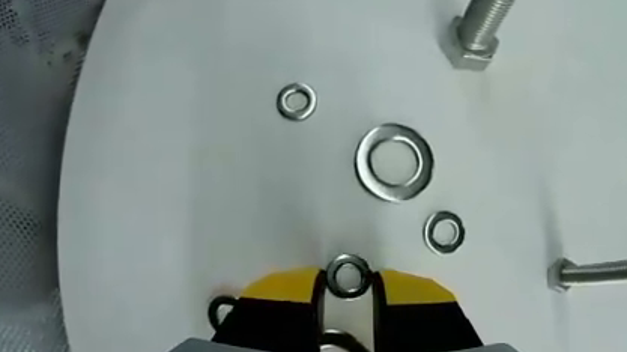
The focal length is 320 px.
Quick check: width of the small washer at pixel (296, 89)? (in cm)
1.9 cm wide.
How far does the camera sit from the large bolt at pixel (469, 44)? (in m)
0.147 m.
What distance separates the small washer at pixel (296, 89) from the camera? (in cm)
15.2 cm.
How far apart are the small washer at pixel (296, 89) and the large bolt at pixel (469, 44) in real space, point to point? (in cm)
They're about 9.0 cm apart.
